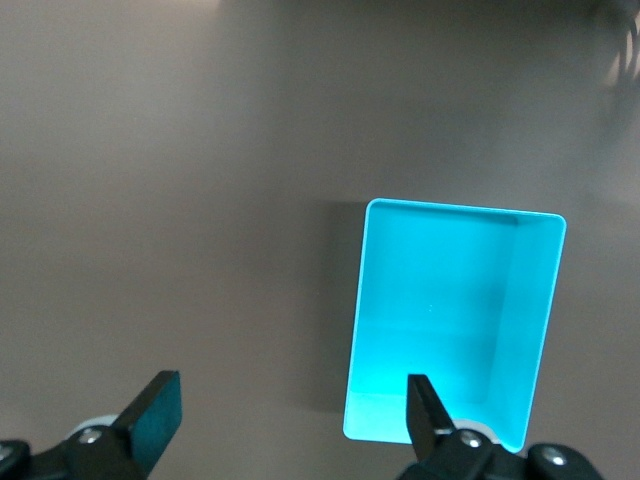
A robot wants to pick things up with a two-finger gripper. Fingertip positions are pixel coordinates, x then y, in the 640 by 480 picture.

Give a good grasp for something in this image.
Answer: [[339, 423], [404, 427]]

